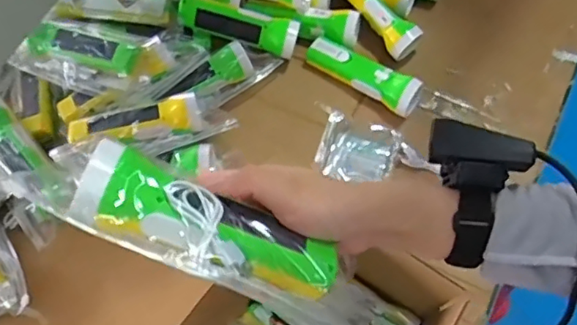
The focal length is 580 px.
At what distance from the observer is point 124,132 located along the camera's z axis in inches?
29.28

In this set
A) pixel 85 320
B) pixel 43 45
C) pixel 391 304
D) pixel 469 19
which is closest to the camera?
pixel 391 304

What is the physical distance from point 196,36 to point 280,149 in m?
0.208

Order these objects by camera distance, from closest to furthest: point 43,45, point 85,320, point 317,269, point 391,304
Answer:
point 317,269 < point 391,304 < point 85,320 < point 43,45

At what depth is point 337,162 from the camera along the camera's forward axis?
0.777 meters

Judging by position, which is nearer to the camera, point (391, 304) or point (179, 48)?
point (391, 304)

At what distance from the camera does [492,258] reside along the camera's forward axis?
0.387 meters

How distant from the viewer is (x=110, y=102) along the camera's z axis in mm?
774

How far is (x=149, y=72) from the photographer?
774mm

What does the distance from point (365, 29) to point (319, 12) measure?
7.6cm

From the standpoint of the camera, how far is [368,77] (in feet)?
2.595

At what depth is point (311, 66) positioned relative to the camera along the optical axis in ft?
2.719

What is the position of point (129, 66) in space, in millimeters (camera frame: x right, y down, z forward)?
(-203, -121, 743)

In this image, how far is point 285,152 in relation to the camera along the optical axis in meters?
0.779

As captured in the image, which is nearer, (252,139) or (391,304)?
(391,304)

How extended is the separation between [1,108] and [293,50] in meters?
0.390

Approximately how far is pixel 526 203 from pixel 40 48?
650mm

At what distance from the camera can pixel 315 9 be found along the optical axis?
829mm

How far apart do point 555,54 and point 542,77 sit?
0.159 ft

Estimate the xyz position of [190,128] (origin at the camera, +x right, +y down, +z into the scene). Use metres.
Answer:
(-0.127, -0.044, 0.747)

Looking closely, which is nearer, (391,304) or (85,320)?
(391,304)

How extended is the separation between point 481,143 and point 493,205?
0.043 metres

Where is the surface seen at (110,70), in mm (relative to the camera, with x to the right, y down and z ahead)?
(-231, -119, 757)
